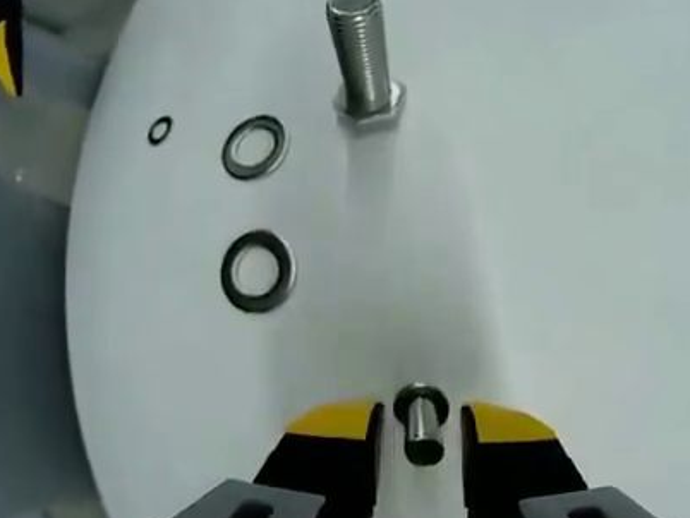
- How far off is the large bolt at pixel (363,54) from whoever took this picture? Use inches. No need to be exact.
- 5 inches
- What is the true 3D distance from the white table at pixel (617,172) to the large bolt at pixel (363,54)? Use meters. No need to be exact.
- 0.13 meters
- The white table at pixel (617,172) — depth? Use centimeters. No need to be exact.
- 13 centimeters
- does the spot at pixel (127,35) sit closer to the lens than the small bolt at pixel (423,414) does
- no
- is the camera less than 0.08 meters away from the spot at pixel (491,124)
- no
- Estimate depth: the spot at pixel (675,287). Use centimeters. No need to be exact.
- 12 centimeters
